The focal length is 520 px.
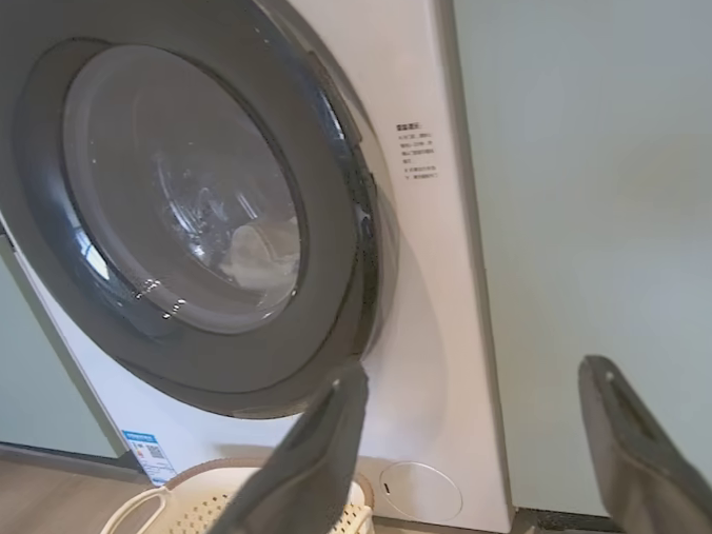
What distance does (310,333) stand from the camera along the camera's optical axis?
0.543 metres

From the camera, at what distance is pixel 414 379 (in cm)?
56.3

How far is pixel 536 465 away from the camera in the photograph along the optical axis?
0.543 metres

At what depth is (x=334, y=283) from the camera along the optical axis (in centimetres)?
50.1

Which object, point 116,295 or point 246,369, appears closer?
point 246,369

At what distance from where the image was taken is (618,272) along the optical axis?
0.412 meters

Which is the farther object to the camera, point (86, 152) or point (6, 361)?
point (6, 361)

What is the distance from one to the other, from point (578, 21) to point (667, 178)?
0.439 feet

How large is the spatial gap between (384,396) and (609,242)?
1.020 ft

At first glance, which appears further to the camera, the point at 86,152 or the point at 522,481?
the point at 86,152

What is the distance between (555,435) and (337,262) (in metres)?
0.293

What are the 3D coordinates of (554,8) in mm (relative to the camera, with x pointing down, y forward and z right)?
(-184, 356, 139)

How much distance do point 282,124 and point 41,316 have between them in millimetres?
544

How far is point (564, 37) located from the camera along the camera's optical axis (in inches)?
14.20

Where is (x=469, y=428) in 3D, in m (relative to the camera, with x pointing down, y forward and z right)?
(0.183, 0.560, 0.125)

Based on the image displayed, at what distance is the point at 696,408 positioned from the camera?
1.409ft

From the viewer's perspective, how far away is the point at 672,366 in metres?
0.424
